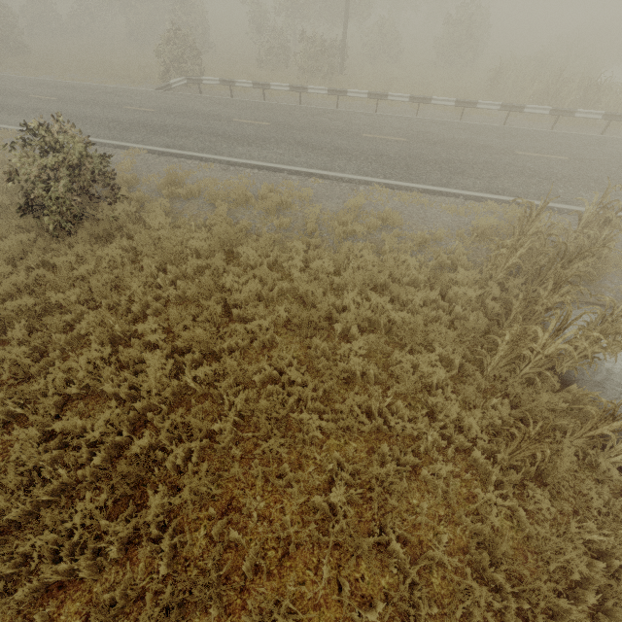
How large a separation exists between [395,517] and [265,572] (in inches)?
70.4

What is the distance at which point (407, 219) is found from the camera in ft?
29.5

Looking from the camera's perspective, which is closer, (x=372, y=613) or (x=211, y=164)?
(x=372, y=613)

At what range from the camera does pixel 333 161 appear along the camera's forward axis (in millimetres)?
11133

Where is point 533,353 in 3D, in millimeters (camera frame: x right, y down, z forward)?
(3704, 705, 5188)

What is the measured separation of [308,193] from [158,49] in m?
15.5

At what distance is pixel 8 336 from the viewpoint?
18.8ft

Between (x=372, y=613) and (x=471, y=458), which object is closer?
(x=372, y=613)

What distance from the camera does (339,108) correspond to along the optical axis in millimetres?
16172

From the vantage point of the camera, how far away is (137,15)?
2672 centimetres

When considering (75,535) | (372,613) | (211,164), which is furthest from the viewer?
(211,164)

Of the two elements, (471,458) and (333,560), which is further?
(471,458)

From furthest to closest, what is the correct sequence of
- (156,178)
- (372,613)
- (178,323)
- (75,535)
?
(156,178) → (178,323) → (75,535) → (372,613)

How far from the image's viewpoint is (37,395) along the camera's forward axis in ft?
16.9

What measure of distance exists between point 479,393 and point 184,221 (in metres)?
8.37

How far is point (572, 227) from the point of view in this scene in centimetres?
877

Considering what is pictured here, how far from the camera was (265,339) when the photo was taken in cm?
595

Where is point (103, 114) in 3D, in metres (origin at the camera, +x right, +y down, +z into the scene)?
(-9.54, -9.05, 14.30)

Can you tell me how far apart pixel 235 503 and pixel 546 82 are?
21.2 meters

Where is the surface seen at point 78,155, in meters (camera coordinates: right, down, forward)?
(-5.70, -3.80, 7.62)

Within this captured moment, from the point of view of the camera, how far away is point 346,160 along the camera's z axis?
1118cm
